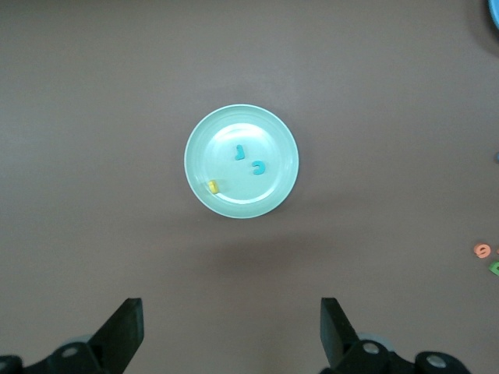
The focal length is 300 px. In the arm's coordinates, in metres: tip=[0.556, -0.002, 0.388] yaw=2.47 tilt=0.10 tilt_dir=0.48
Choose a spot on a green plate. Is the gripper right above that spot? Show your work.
Green plate: pixel (233, 125)
Spot straight below the gripper: (254, 186)
Offset right in the image: about -0.036 m
Offset up in the image: about 0.109 m
Image right, in the arm's axes = (cos(yaw), sin(yaw)) = (cos(2.47), sin(2.47)) = (-0.783, 0.622)
Image up, in the arm's axes = (-sin(yaw), cos(yaw)) = (-0.622, -0.783)
Move = offset right * image right + offset up * image up = -0.036 * (-0.783, 0.622) + 0.109 * (-0.622, -0.783) = (-0.040, -0.108) m
New position = tip + move = (0.556, -0.002) + (-0.040, -0.108) = (0.516, -0.110) m
Length of the move = sqrt((-0.040)^2 + (-0.108)^2) = 0.115 m
Lined up (within 0.02 m)? 0.115 >= 0.02, so no
